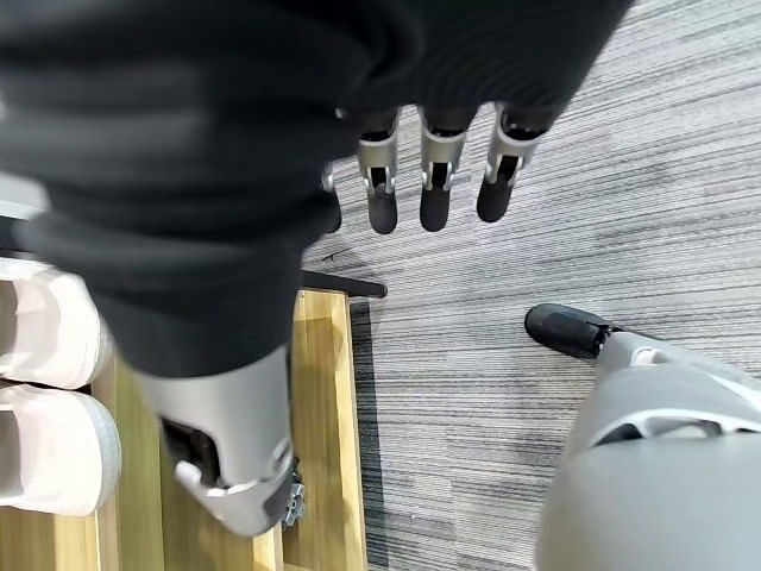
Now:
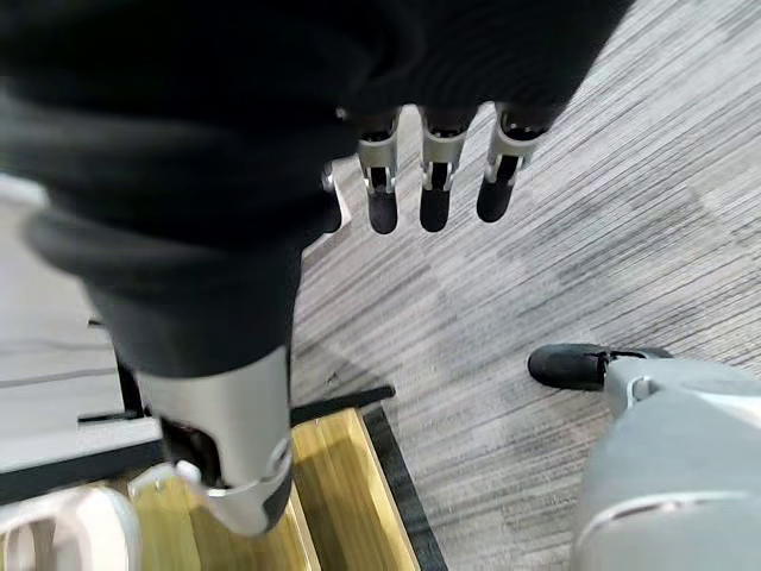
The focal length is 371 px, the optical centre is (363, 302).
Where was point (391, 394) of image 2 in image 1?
[382, 294]
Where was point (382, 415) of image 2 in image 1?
[366, 310]
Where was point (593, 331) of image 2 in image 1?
[604, 302]
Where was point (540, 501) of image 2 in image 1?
[484, 431]
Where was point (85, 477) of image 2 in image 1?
hidden
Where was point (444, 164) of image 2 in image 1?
on the gripper
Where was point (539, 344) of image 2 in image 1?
[545, 297]
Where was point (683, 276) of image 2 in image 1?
[717, 280]
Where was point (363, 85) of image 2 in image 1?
on the gripper
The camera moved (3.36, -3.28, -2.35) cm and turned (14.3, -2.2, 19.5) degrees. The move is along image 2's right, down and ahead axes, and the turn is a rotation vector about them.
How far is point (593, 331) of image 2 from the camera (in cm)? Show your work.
In image 1: (604, 302)
Lens distortion: small
Without the rotation = (604, 302) rotated by (-14.3, 2.2, -19.5) degrees = (627, 309)
Shift in x = 627 − 593 = 34 px
Pixels from centre = 627 − 363 = 264 px
Depth = (focal length × move right − pixels from centre × move ahead) / shift = (371 × 3.36 − 264 × (-2.35)) / 34 = (1246.56 − (-620.4)) / 34 = 1866.96 / 34 = 54.9 cm
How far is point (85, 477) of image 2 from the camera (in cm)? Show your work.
In image 1: hidden, so can't triangulate
Depth by eye ≈ 29.9 cm
